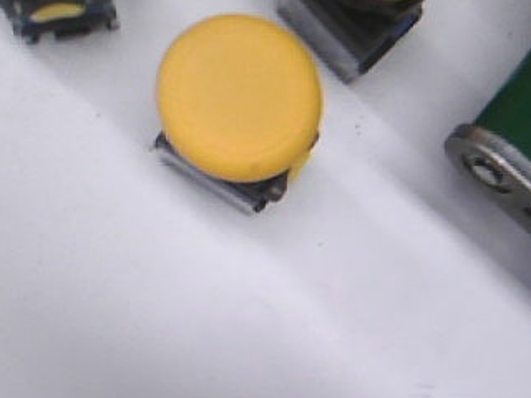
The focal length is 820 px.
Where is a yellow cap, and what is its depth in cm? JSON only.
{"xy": [239, 100], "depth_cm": 18.8}
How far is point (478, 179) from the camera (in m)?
0.223
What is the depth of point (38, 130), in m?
0.253
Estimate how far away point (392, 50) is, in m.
0.270
